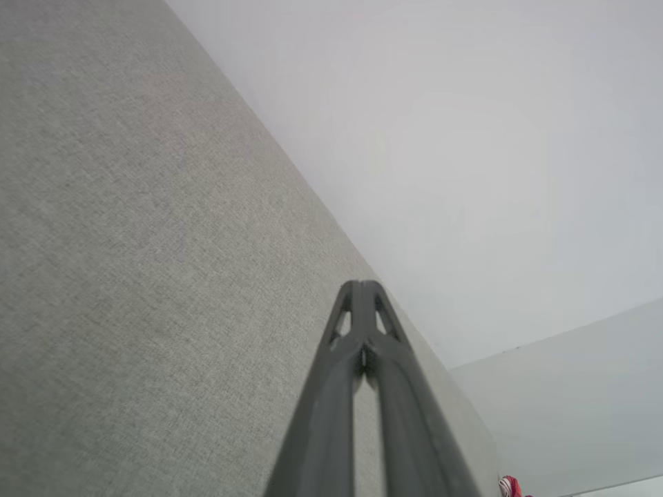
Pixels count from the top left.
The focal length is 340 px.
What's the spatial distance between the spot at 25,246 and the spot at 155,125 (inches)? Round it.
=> 5
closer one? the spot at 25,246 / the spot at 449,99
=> spot at 25,246
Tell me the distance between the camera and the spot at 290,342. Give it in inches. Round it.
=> 10
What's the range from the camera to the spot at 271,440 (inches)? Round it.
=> 9
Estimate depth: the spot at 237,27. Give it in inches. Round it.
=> 21
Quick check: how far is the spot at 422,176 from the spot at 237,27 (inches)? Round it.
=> 15
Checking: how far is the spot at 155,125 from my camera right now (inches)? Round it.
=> 10
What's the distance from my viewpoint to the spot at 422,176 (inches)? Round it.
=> 24
